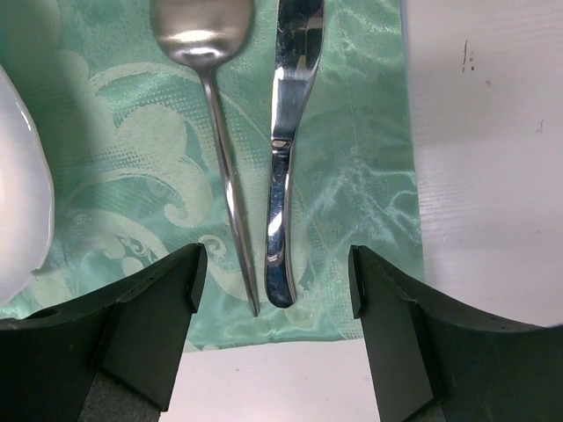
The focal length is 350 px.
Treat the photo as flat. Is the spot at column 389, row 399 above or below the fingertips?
below
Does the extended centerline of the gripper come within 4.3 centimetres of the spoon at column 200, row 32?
no
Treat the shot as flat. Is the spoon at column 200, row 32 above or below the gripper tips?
above
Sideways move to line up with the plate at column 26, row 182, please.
left: 12.6 centimetres
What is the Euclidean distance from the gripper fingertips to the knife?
around 10.8 centimetres
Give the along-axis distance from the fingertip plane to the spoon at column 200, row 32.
around 8.6 centimetres
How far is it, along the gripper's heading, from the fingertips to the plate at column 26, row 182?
around 3.8 centimetres
